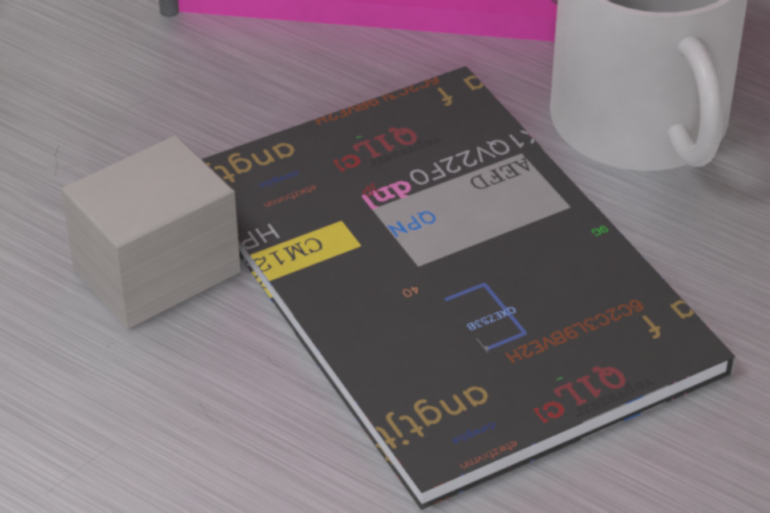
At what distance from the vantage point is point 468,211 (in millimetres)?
894

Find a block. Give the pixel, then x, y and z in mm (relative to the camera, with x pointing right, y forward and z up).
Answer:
(151, 230), at (-97, 829, 11)

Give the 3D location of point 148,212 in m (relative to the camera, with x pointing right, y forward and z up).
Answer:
(-0.099, 0.836, 0.018)

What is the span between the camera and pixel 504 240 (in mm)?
880

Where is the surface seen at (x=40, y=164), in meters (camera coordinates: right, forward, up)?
(-0.161, 0.934, 0.043)

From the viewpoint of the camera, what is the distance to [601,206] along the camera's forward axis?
35.93 inches

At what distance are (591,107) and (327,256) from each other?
5.70 inches

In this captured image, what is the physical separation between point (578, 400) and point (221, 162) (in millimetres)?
213

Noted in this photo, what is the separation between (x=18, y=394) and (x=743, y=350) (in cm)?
30.6

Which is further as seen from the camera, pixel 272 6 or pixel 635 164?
pixel 272 6

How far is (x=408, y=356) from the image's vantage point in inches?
32.67

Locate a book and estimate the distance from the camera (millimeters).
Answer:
[458, 284], 860 millimeters

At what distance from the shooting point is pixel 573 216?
89.1 centimetres

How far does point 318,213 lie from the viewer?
35.14 inches

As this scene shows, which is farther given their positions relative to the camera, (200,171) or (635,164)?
(635,164)

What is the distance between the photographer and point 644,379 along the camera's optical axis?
820 millimetres

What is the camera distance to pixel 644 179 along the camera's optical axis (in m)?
0.926

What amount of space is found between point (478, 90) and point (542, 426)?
21.3 centimetres

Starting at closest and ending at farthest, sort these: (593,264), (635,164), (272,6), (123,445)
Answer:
(123,445) < (593,264) < (635,164) < (272,6)
